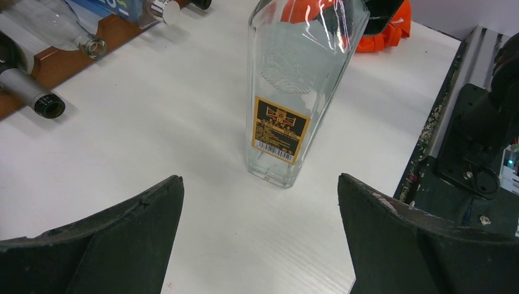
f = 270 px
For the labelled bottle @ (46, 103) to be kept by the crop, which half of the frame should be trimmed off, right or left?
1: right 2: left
1
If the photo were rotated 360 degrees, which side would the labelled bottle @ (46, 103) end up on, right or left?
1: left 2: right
1
